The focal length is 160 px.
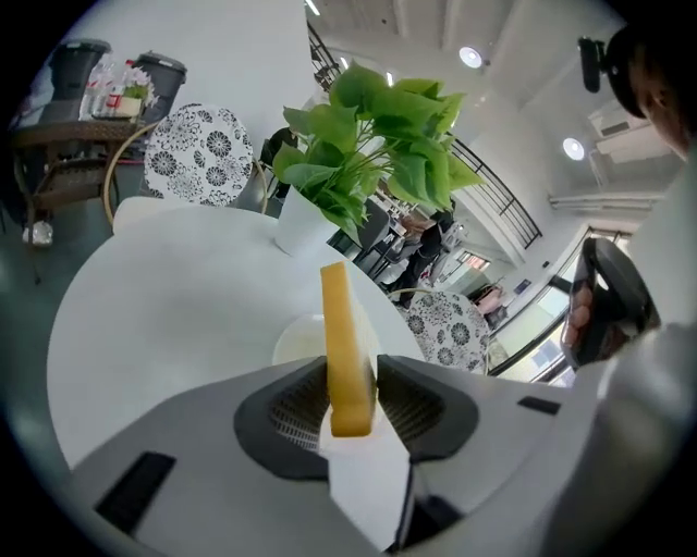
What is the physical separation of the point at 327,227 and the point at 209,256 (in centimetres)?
16.3

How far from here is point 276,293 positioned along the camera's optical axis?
0.197 metres

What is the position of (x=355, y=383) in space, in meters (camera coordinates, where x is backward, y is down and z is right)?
(-0.087, 0.063, 0.003)

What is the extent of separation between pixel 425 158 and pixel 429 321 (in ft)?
2.371

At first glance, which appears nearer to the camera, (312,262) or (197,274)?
(197,274)

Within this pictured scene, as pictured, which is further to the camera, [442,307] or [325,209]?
[442,307]

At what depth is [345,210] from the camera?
0.202 meters

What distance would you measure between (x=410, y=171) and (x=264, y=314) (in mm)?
224

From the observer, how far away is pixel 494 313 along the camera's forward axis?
105.98 inches

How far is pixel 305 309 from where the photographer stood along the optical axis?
8.29 inches

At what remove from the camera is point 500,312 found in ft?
8.556

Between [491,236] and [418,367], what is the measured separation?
5105 mm

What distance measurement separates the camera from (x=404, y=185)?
6.61 inches

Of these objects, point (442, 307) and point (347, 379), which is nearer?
point (347, 379)

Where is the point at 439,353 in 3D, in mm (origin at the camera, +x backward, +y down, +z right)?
(-639, 336, 394)

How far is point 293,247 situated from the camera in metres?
0.253

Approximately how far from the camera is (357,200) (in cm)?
21.2

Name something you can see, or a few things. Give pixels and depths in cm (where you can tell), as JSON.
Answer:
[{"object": "slice", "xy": [346, 349], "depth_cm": 9.8}, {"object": "plate", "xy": [295, 343]}]
